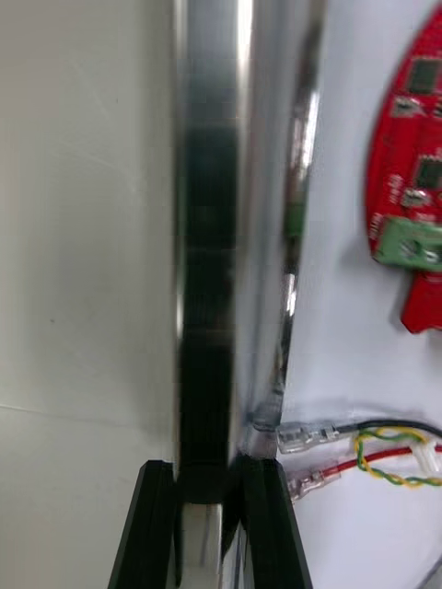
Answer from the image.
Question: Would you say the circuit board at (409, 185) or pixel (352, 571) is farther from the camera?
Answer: pixel (352, 571)

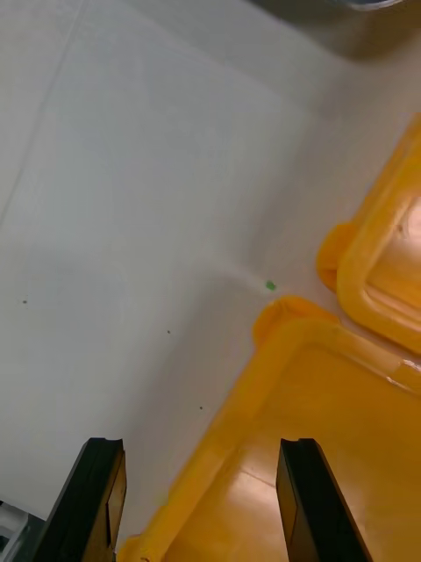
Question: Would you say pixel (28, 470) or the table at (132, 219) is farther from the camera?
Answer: pixel (28, 470)

